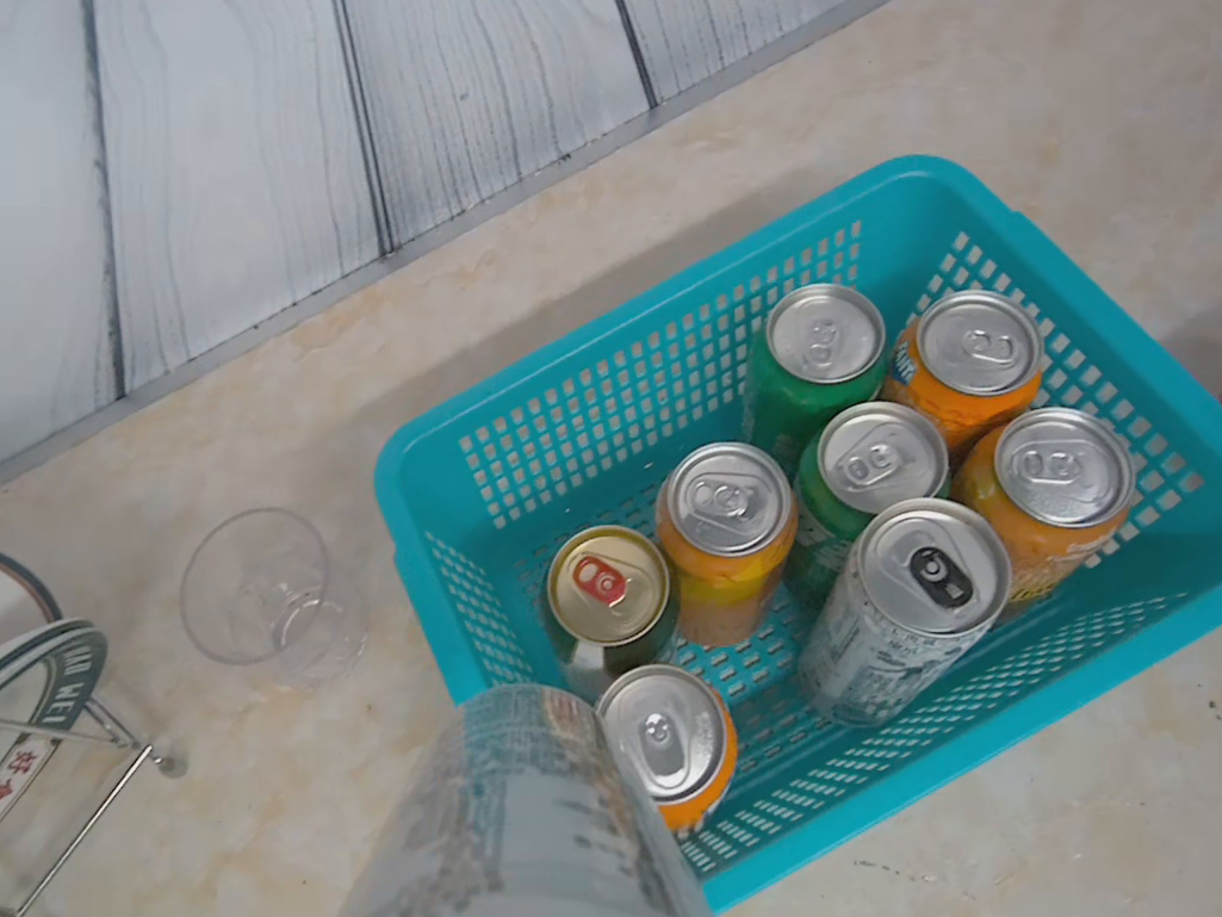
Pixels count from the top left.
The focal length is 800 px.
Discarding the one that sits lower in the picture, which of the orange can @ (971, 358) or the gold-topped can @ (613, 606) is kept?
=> The orange can.
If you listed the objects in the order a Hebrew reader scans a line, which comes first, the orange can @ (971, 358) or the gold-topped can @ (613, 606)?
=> The orange can.
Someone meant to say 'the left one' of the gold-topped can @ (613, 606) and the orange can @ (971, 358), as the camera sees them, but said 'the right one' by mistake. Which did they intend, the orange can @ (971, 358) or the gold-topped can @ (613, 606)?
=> The gold-topped can.
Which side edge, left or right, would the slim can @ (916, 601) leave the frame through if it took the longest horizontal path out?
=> Left.
